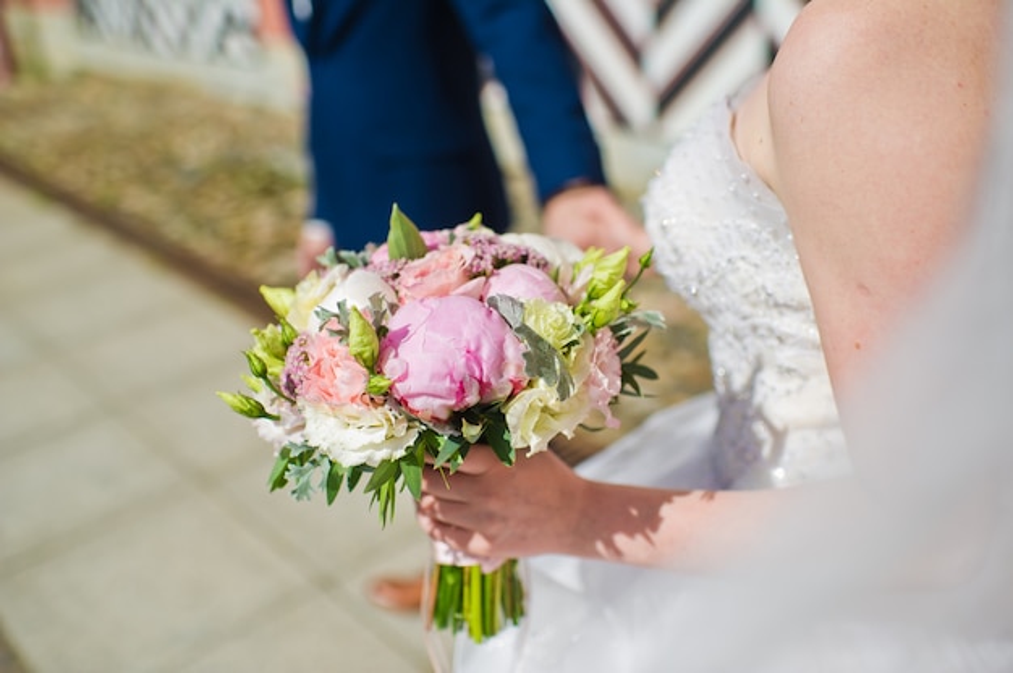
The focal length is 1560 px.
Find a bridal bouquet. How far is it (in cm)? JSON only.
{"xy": [442, 374], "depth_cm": 91.9}
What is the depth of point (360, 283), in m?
0.970
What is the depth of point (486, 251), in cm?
100.3
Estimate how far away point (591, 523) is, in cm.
103.6
